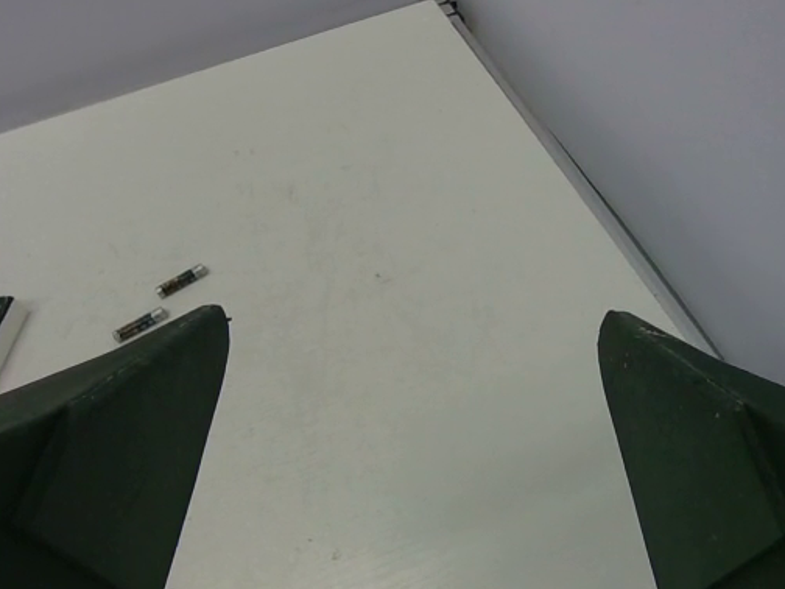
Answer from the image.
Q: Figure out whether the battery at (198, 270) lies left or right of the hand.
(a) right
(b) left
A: b
